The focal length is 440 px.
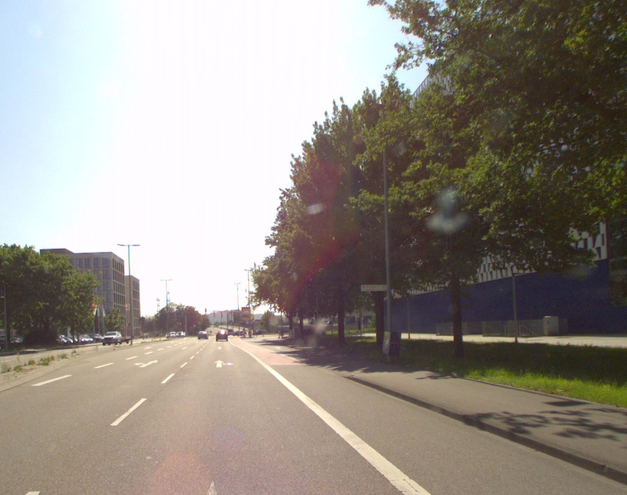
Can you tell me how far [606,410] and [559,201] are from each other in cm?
791

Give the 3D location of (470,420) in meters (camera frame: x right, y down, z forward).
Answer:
(2.43, 2.72, 7.29)

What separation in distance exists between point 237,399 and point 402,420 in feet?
12.0

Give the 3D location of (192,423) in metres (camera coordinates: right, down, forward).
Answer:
(-1.93, 2.76, 6.58)

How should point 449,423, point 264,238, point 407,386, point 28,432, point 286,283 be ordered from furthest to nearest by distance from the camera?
point 264,238
point 286,283
point 407,386
point 449,423
point 28,432

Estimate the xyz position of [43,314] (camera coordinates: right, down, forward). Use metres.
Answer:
(-32.64, 7.48, 48.21)

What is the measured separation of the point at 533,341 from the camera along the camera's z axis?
28578mm

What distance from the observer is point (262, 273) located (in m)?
69.5

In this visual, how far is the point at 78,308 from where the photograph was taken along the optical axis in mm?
53594

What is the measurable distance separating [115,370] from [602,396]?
1468 centimetres

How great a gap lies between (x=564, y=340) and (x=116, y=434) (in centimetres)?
2709

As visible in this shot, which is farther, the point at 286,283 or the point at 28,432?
the point at 286,283

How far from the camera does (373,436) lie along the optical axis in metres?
6.14

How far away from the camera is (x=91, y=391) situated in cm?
1012

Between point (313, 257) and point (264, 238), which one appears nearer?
point (313, 257)

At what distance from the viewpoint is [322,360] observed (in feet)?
71.5

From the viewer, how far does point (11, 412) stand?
727cm

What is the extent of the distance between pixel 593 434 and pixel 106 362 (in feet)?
65.2

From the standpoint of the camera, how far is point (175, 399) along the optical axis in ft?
30.5

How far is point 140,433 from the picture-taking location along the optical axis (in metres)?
5.90

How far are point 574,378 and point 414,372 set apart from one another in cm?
392

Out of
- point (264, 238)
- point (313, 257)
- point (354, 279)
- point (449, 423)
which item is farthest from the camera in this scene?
point (264, 238)

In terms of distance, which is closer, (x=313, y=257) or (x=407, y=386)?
(x=407, y=386)
